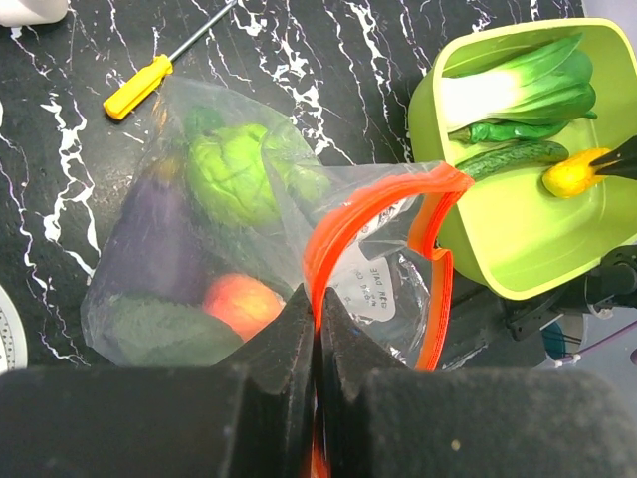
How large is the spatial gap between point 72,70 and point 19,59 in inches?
1.40

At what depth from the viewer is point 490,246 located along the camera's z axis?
528 millimetres

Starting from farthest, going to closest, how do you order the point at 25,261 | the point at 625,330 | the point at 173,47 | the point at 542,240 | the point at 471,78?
1. the point at 625,330
2. the point at 542,240
3. the point at 471,78
4. the point at 173,47
5. the point at 25,261

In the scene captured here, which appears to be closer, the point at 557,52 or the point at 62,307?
the point at 62,307

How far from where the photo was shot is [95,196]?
349 millimetres

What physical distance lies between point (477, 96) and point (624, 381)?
20.07 inches

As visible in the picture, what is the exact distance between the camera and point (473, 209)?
1.703 ft

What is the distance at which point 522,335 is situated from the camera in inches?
21.27

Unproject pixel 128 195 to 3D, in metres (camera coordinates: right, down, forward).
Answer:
(-0.158, -0.036, 0.359)

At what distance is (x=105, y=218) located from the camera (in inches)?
13.84

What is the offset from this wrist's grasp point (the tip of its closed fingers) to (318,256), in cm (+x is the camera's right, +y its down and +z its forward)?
(0.1, -1.5, -3.6)

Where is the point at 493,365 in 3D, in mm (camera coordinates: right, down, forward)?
(216, 157, 526)

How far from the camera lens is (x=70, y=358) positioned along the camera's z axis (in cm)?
33.6

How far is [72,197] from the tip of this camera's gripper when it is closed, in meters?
0.28

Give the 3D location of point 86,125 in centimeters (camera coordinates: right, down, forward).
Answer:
(-18.8, -9.1, 34.9)

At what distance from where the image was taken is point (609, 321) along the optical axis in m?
0.63

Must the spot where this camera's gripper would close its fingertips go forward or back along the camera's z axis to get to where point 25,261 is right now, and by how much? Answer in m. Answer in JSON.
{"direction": "forward", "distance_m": 0.178}

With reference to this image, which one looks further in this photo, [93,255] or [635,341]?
[635,341]

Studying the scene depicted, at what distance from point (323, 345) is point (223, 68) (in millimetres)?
362

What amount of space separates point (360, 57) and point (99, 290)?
0.34m

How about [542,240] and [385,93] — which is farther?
[542,240]

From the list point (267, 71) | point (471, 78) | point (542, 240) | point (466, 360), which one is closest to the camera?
point (267, 71)

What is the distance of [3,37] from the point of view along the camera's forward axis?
1.075 feet

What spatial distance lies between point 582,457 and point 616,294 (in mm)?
543

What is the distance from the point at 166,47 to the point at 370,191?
1.084 feet

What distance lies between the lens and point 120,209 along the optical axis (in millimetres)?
356

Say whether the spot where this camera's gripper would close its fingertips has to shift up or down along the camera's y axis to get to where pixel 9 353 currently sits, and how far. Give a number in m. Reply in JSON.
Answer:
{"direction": "down", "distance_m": 0.060}
